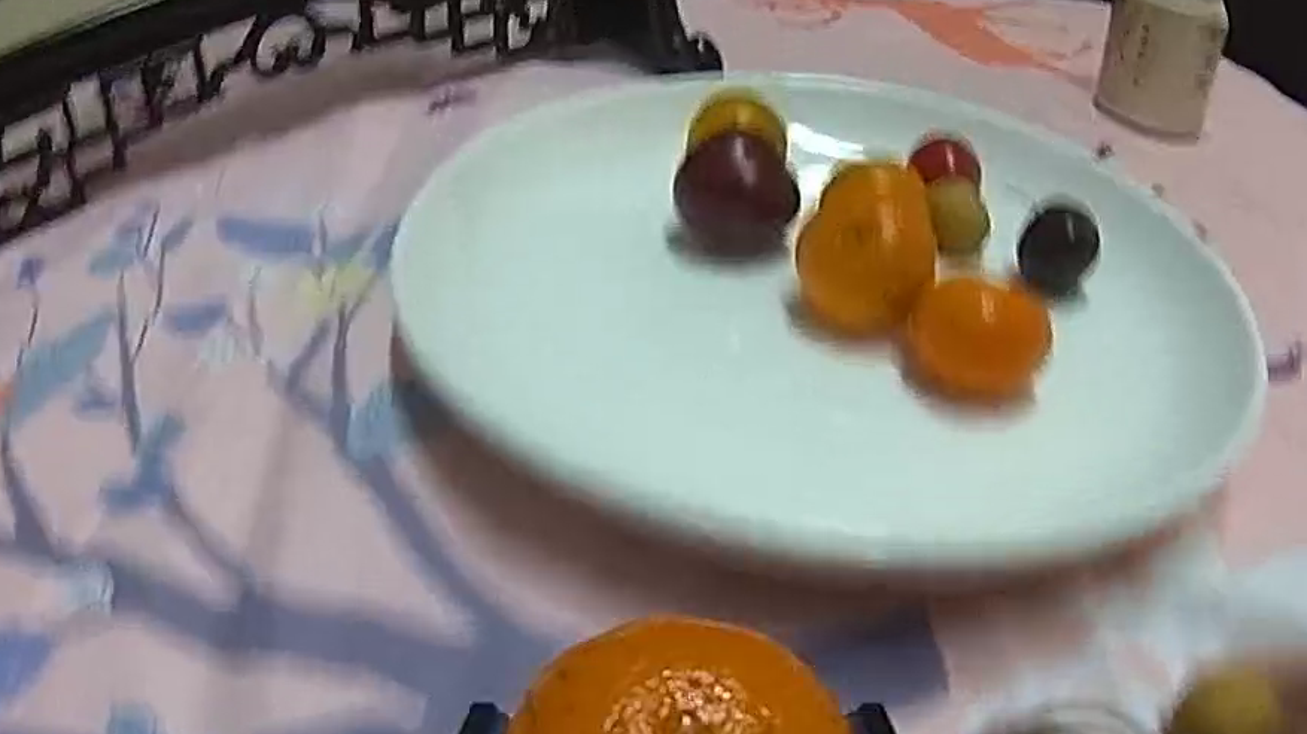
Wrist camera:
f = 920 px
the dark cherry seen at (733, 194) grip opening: 3.7 cm.
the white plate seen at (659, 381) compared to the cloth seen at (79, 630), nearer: The cloth.
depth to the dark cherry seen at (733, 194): 27.0 cm.
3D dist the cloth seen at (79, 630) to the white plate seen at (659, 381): 16.6 cm.
